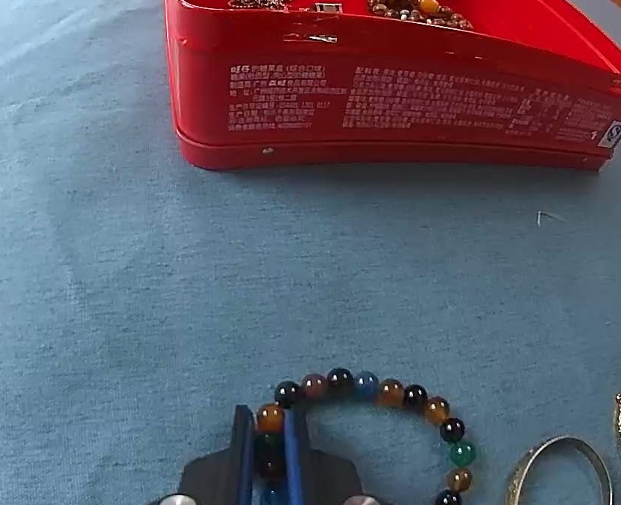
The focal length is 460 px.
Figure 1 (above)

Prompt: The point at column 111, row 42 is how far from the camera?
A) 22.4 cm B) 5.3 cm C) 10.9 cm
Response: A

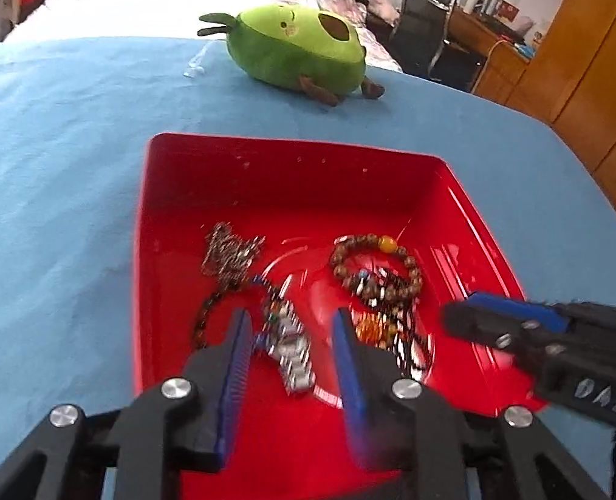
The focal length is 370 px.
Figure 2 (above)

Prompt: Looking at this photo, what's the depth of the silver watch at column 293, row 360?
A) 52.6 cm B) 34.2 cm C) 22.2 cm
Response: C

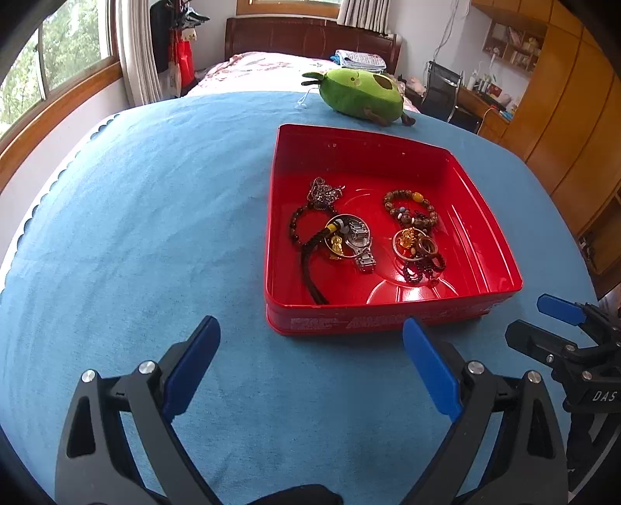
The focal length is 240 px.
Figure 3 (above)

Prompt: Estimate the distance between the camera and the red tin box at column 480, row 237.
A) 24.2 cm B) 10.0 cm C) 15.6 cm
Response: A

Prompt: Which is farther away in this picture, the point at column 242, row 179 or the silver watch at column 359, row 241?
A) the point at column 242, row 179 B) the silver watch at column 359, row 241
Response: A

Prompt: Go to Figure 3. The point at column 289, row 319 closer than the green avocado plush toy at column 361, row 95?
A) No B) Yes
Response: B

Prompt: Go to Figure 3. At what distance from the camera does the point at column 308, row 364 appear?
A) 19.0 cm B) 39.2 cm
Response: A

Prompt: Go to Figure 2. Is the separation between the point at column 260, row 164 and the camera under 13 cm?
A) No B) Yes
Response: A

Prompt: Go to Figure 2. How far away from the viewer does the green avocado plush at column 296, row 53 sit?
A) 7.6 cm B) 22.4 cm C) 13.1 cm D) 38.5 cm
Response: D

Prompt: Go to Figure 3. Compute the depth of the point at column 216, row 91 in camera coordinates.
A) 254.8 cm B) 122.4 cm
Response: B

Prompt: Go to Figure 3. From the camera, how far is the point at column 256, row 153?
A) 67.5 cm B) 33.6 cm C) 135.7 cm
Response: B

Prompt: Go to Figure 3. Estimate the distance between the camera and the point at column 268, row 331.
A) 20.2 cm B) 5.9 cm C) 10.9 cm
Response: A

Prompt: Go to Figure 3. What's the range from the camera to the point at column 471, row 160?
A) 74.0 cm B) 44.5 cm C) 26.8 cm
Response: B

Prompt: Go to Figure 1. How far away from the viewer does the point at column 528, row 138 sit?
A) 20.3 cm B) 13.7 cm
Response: A

